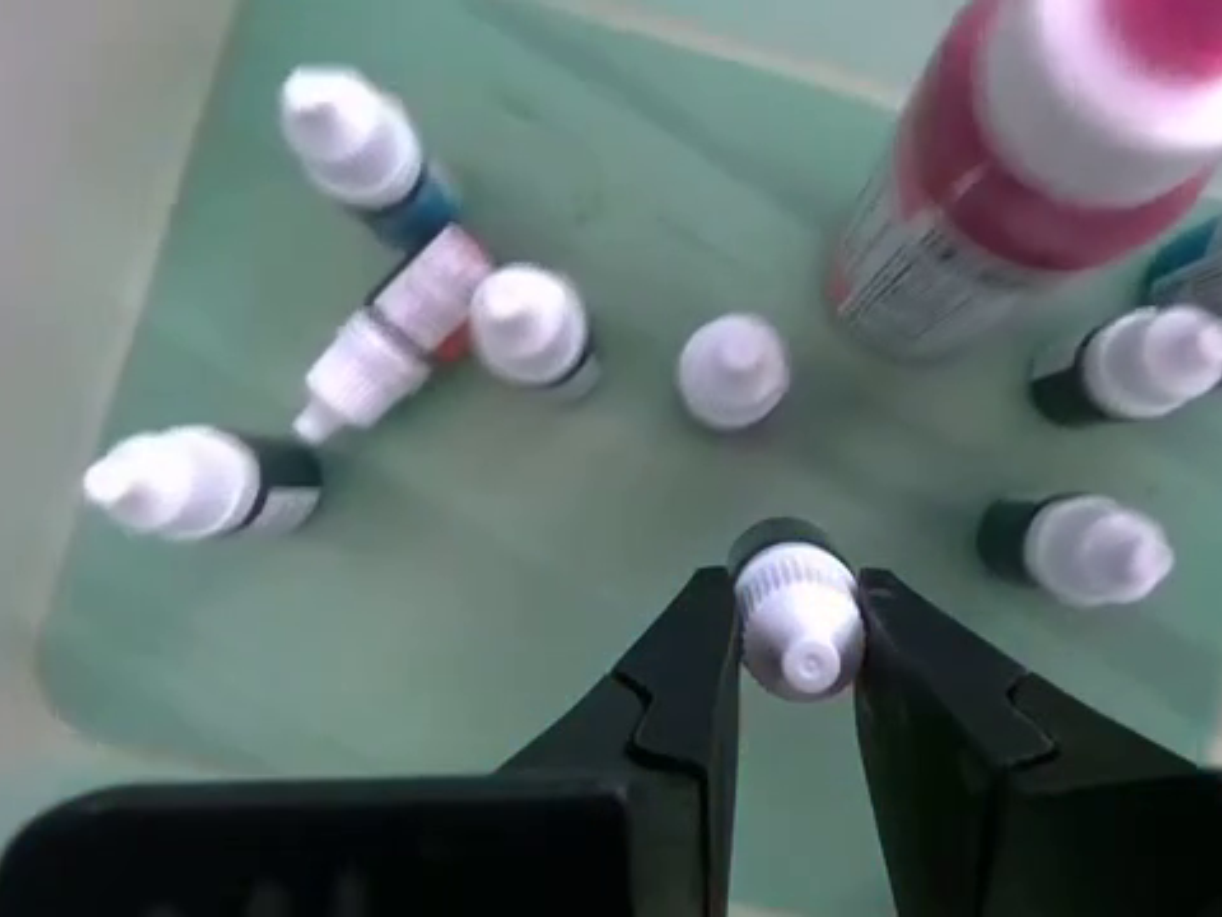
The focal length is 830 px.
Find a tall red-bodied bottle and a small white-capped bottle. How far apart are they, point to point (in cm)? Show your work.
Tall red-bodied bottle: pixel (1083, 105), depth: about 7.8 cm
Small white-capped bottle: pixel (189, 482), depth: about 12.8 cm
Difference in the image plane: about 12.3 cm
Depth difference = 12.8 - 7.8 = 5.0 cm
Straight-line distance = sqrt(difference in the image plane^2 + depth difference^2) = sqrt(12.3^2 + 5.0^2) = 13.3 cm
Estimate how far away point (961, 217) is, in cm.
10.2
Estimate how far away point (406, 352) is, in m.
0.15
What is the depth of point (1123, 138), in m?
0.08
